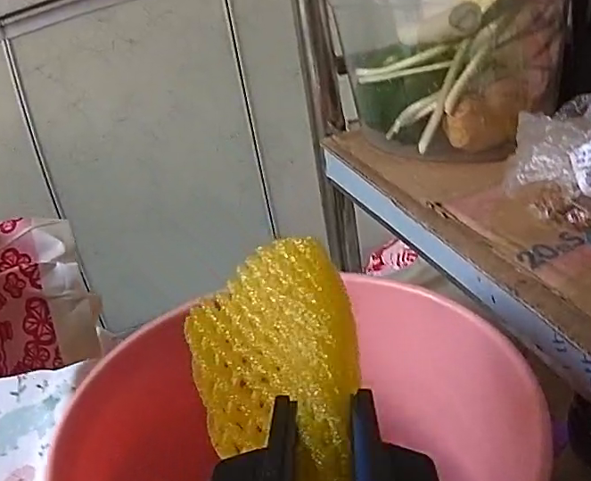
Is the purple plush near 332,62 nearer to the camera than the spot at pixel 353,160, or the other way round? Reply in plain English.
I'd need a view that shows the purple plush, and this one doesn't.
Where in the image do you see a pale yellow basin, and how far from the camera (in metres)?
I can't see the pale yellow basin here.
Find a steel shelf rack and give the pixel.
308,55
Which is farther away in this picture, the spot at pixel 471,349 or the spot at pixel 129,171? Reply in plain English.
Probably the spot at pixel 129,171.
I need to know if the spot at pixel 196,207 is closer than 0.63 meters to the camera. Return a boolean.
False
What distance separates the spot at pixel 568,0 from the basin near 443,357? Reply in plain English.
Straight line: 0.312 meters.
